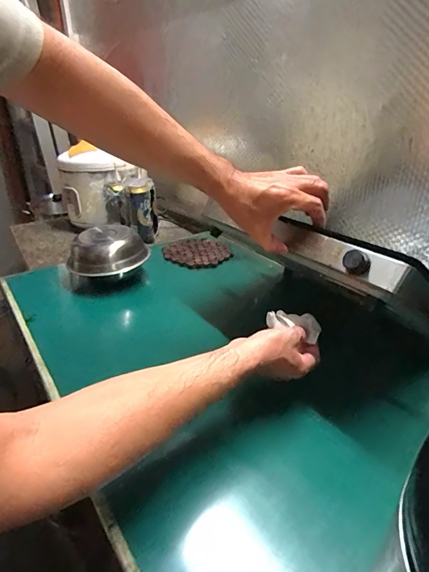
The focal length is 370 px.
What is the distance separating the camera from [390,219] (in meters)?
0.685

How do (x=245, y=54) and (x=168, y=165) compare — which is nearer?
(x=168, y=165)

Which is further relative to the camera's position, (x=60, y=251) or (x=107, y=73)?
(x=60, y=251)

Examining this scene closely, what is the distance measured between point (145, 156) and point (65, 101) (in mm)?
102

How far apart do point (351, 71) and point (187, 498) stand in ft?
2.431

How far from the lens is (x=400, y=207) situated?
66.8 cm

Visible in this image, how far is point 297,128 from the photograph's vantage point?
31.61 inches

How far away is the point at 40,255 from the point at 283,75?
2.603ft

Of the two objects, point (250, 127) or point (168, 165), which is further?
point (250, 127)

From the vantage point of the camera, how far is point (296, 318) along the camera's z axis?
0.530 meters

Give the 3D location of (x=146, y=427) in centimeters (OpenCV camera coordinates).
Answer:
(-5.8, 12.0, 31.1)

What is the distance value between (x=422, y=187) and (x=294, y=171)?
10.87 inches

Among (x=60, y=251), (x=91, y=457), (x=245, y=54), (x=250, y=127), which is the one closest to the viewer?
(x=91, y=457)

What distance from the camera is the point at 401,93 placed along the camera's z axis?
62.0cm

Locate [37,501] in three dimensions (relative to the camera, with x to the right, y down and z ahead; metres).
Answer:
(-0.117, 0.141, 0.241)

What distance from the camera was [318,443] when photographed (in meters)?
0.458

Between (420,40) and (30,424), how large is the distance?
0.737m

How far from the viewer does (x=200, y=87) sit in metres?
1.030

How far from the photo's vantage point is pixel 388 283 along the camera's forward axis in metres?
0.404

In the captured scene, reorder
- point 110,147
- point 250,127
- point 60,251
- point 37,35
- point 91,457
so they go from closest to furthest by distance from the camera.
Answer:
point 91,457 → point 37,35 → point 110,147 → point 250,127 → point 60,251

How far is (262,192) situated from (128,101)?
0.624ft

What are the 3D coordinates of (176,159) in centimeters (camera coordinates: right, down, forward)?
(-4.7, -15.7, 45.3)

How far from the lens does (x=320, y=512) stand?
0.390m
